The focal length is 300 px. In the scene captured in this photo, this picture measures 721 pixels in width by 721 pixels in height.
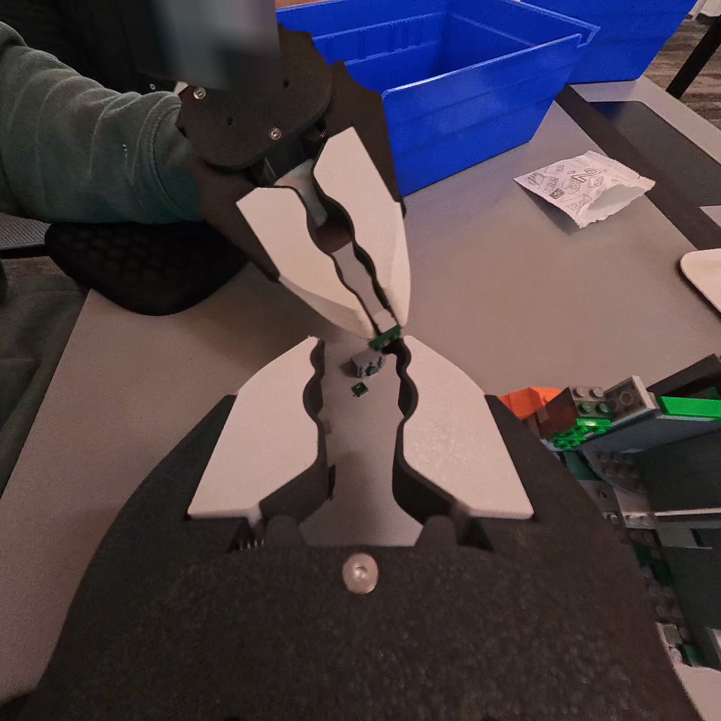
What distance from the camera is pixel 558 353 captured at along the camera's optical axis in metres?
0.232

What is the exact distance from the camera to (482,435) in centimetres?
7.9

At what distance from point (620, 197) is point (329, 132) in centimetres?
32.4

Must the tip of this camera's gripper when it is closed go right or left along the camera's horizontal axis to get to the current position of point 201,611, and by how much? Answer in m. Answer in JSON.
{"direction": "left", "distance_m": 0.024}

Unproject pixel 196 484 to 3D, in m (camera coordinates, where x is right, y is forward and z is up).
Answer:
(-0.036, 0.067, -0.028)

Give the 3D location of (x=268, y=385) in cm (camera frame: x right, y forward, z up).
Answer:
(-3.0, 9.7, -0.8)

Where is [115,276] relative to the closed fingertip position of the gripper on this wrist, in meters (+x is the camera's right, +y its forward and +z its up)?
(-0.189, 0.089, 0.056)

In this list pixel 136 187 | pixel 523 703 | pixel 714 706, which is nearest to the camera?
pixel 523 703

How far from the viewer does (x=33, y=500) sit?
17.1 centimetres

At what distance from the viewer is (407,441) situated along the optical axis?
7.8cm

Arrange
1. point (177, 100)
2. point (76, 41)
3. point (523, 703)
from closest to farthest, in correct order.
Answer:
point (523, 703) → point (177, 100) → point (76, 41)

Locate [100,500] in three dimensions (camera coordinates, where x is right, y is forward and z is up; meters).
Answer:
(-0.149, 0.173, -0.080)

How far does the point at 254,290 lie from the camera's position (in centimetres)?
25.5

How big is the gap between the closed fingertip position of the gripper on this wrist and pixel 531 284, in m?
0.204

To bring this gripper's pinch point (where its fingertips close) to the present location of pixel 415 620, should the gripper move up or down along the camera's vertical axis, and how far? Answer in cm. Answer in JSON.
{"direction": "down", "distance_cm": 4.7}

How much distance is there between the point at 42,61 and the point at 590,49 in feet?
2.160

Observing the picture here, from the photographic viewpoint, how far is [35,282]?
230mm

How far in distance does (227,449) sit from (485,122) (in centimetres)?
38.8

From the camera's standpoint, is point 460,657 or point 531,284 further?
point 531,284

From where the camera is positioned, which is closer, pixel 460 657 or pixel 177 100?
pixel 460 657

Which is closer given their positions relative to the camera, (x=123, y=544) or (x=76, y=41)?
(x=123, y=544)

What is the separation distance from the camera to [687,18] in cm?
322.3

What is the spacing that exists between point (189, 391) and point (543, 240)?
0.339 meters

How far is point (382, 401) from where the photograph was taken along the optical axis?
8.20 inches

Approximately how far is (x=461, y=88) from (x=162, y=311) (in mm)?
305

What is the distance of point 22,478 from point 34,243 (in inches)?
11.61

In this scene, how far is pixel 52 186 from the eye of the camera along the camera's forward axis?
244 mm
